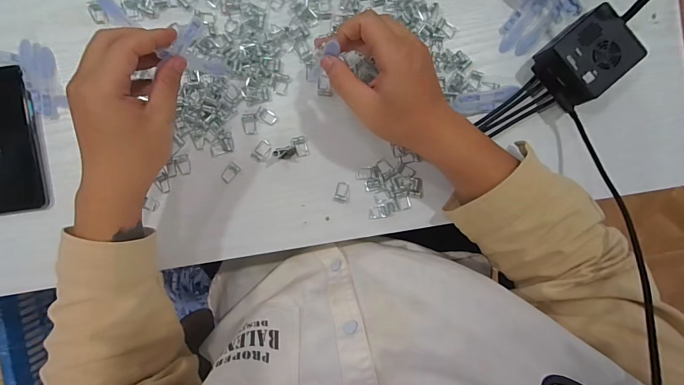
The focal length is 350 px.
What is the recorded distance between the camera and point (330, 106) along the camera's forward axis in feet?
1.333

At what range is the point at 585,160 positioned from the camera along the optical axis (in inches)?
16.12

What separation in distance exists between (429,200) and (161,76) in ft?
0.996

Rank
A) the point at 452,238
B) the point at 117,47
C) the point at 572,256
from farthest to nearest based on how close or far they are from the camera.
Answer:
1. the point at 452,238
2. the point at 572,256
3. the point at 117,47

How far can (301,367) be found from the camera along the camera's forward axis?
1.113 ft

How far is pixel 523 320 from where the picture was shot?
0.309m

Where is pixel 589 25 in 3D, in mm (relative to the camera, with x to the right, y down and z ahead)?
(256, -173, 359)

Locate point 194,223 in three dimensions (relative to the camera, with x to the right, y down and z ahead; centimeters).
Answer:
(-17.4, 3.6, 40.8)

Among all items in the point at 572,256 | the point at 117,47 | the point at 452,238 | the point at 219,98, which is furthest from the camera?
the point at 452,238

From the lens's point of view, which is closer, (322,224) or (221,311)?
(322,224)

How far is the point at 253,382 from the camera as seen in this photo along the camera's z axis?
309 mm

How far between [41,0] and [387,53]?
0.410 meters

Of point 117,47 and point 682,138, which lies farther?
point 682,138

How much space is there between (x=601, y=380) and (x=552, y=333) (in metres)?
0.044

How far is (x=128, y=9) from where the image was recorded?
394 mm

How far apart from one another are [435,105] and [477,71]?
13.5cm

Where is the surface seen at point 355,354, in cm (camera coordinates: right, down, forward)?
(1.4, 16.0, 34.1)

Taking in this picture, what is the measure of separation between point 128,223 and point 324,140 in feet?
0.706

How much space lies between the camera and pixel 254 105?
1.318ft

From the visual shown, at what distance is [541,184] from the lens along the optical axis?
0.345m

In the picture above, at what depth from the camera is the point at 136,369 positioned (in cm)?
34.0

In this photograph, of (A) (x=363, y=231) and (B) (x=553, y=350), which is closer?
(B) (x=553, y=350)

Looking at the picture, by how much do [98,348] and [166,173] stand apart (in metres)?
0.186
